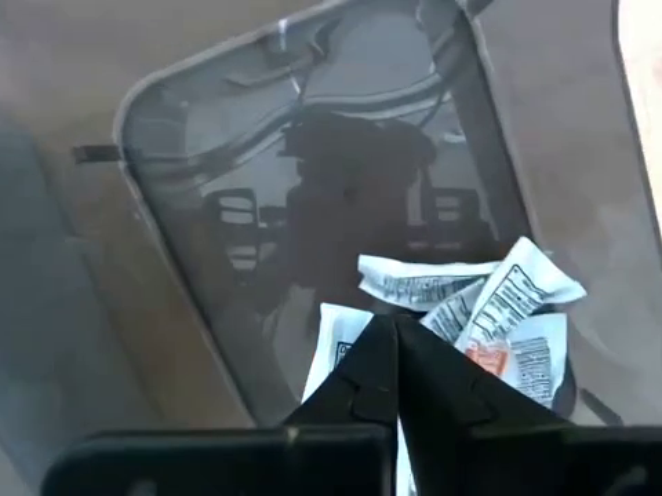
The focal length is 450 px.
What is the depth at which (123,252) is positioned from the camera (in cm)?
15.4

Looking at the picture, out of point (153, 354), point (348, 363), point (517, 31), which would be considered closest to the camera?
point (348, 363)

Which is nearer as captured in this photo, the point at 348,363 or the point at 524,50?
the point at 348,363

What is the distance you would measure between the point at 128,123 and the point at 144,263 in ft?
0.152

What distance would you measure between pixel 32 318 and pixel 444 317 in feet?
0.467

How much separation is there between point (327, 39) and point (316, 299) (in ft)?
0.280

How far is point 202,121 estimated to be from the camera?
145mm

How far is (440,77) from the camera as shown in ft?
0.466

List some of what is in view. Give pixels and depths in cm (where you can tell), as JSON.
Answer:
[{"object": "dark tray", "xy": [179, 164], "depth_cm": 14.8}, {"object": "white packet", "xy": [334, 354]}]

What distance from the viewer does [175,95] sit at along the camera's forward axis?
0.143 metres

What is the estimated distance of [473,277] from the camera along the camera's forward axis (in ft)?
0.455

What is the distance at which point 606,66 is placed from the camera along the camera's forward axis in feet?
0.464

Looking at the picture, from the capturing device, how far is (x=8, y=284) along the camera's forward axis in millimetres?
156

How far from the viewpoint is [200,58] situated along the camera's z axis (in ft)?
0.461

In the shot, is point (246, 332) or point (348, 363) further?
point (246, 332)

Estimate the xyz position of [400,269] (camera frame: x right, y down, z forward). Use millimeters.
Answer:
(22, 7, 143)

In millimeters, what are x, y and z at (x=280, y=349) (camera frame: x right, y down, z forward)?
(-18, 37, 161)

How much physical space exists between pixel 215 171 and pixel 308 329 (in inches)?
2.48
